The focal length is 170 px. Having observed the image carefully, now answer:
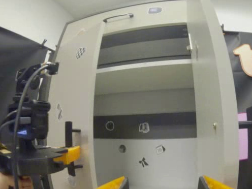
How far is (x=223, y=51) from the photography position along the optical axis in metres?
0.132

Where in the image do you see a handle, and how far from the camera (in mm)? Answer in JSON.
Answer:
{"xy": [117, 18], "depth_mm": 517}

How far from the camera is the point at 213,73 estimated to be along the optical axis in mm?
149

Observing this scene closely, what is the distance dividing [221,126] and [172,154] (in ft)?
1.831

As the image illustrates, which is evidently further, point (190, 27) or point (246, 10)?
point (246, 10)

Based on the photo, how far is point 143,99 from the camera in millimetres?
708

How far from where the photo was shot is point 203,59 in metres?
0.206

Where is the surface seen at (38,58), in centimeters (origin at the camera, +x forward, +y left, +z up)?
(107.2, 66.7, 31.9)

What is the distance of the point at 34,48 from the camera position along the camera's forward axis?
104.8 centimetres

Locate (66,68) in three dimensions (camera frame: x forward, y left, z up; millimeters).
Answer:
(365, 143, 72)

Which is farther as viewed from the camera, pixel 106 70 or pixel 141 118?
pixel 141 118

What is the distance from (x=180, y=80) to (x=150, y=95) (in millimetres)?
193

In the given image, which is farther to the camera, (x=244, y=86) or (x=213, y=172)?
(x=244, y=86)

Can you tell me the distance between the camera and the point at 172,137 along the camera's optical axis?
24.65 inches

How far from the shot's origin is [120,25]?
19.73 inches

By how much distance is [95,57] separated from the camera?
31.7 centimetres

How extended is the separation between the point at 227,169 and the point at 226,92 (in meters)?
0.078

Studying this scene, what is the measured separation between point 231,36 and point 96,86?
896 mm
